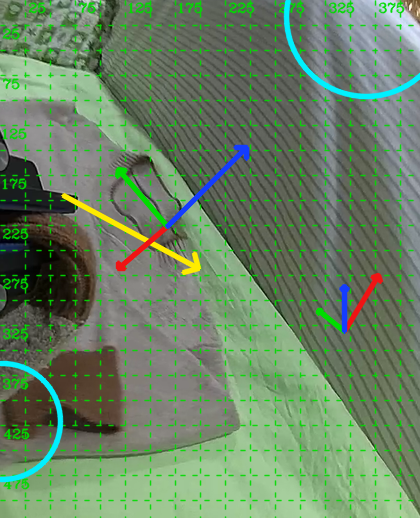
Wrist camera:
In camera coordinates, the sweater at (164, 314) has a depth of 304 mm.
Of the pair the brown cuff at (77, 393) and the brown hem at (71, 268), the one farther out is the brown cuff.
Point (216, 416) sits 247 mm from the camera.
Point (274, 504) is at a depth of 220 mm.
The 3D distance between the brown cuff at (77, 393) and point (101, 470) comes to 53 mm.
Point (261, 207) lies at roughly 385 mm from the camera.
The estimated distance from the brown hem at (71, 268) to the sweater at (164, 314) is 208 mm.
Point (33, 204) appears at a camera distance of 88 mm.
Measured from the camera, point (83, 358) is 219 mm away.
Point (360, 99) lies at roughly 301 mm from the camera.
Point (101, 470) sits 185 mm from the camera.
